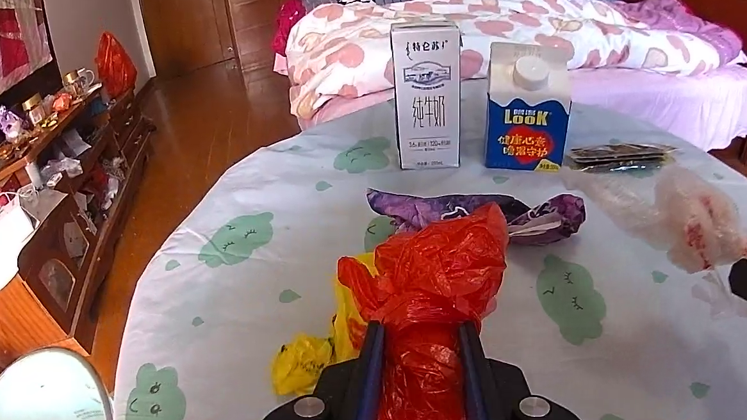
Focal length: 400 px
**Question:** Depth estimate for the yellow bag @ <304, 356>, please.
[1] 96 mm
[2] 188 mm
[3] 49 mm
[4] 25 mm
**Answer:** [2]

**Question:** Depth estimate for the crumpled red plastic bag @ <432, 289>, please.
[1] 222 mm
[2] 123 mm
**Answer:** [2]

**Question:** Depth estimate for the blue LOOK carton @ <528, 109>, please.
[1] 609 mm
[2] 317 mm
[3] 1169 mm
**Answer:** [2]

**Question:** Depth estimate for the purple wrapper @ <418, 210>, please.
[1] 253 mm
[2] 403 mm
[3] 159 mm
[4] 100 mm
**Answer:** [1]

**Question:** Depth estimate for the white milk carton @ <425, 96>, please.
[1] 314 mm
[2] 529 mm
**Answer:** [1]

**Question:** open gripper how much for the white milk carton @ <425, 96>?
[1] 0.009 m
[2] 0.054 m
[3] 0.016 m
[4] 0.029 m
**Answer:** [2]

